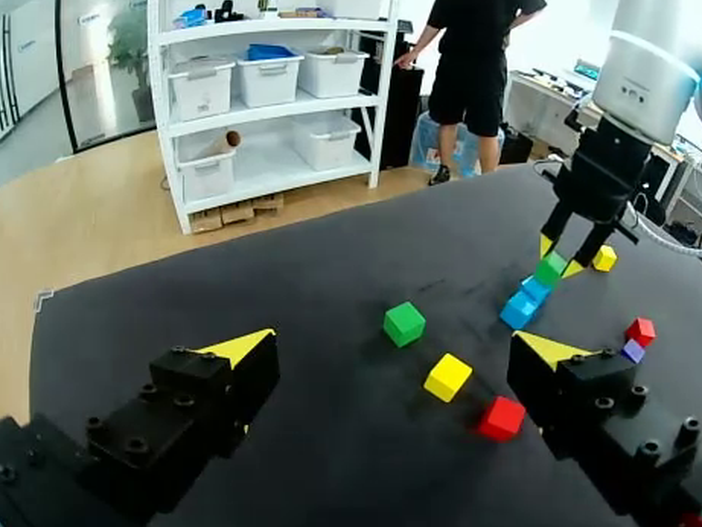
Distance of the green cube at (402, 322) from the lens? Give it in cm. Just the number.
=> 30.4
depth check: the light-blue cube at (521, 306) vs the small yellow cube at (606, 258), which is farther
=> small yellow cube
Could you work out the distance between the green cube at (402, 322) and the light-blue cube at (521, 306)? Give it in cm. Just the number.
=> 14.0
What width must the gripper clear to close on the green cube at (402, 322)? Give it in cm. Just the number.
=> 4.0
